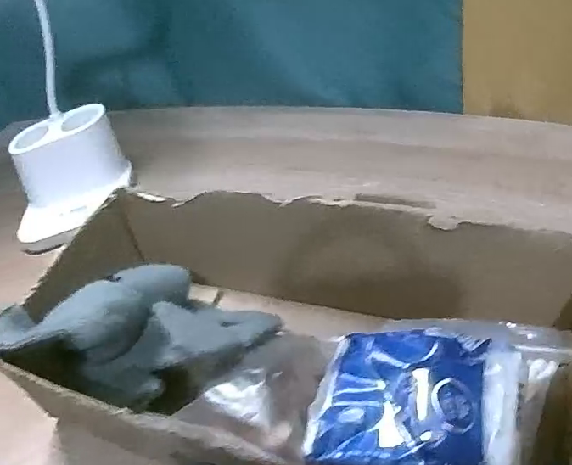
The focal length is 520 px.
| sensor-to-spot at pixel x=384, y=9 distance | 42 cm |
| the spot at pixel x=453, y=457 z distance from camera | 15 cm |
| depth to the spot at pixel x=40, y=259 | 39 cm |
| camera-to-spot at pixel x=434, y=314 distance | 25 cm |
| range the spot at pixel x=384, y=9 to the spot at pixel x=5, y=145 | 49 cm |
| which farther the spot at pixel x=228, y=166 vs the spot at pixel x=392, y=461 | the spot at pixel x=228, y=166 |
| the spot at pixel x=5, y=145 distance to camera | 62 cm |
